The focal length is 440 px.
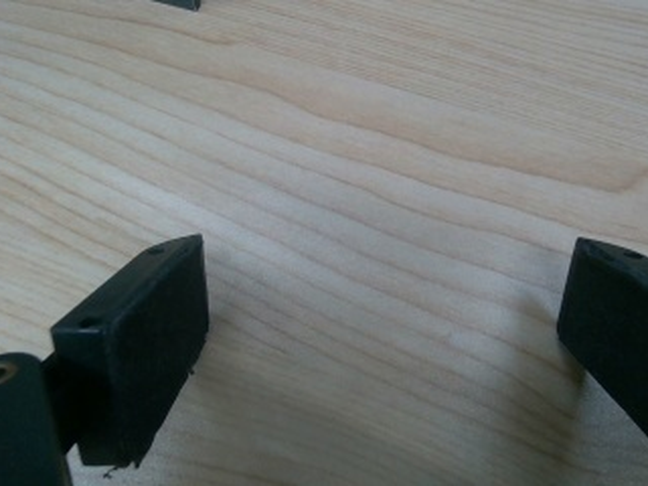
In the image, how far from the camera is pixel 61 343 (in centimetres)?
6.0

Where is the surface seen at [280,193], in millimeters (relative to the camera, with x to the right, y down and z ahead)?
(-12, -13, 119)

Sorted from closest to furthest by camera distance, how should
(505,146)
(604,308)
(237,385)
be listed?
(604,308) → (237,385) → (505,146)

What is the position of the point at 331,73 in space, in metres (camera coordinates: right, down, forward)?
(0.002, -0.054, 0.139)

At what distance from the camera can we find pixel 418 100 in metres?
0.13

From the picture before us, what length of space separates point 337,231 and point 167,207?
4.6 cm

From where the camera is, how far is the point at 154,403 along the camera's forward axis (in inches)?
2.82

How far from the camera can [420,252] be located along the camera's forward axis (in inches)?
4.32

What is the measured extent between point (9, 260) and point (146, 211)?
35mm

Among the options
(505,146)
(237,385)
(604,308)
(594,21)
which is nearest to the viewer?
(604,308)

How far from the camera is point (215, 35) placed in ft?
0.49

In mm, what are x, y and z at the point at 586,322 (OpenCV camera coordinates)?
(49, 15, 80)

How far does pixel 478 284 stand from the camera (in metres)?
0.10

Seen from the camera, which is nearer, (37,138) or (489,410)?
(489,410)

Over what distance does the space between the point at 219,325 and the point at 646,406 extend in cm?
8.4

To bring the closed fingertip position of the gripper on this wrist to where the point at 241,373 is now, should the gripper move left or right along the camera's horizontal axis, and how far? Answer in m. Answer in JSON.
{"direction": "left", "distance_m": 0.031}

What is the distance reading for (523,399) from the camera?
0.304 feet

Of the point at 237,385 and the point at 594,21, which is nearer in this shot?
the point at 237,385

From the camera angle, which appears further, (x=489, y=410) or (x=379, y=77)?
(x=379, y=77)

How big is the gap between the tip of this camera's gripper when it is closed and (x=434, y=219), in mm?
22

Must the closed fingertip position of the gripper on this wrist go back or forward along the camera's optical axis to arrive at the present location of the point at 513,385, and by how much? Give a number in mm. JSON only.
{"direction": "back", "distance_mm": 18}

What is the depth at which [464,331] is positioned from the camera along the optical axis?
10.0 cm

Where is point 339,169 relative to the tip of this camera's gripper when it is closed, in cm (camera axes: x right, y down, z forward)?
(-0.8, -2.9, 1.0)

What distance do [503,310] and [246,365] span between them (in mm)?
61

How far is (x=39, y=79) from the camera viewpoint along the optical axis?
142mm

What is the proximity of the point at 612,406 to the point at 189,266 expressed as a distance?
0.09m

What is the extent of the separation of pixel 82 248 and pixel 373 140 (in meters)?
0.08
